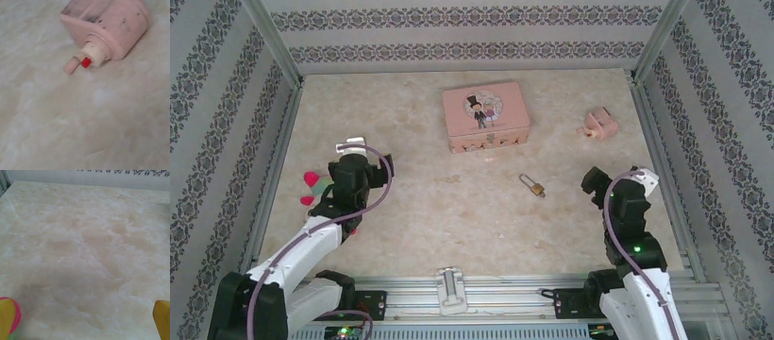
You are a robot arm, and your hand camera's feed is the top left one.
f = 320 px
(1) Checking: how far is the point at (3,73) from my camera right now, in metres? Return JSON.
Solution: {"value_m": 0.449}
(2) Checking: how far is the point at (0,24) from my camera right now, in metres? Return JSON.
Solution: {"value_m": 0.531}
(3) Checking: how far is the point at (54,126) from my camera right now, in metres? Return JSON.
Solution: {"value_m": 0.353}
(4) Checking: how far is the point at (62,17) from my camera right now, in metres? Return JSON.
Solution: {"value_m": 0.372}
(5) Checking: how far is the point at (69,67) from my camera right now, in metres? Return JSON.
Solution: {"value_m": 0.386}
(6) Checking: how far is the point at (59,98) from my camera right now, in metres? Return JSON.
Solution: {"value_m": 0.374}
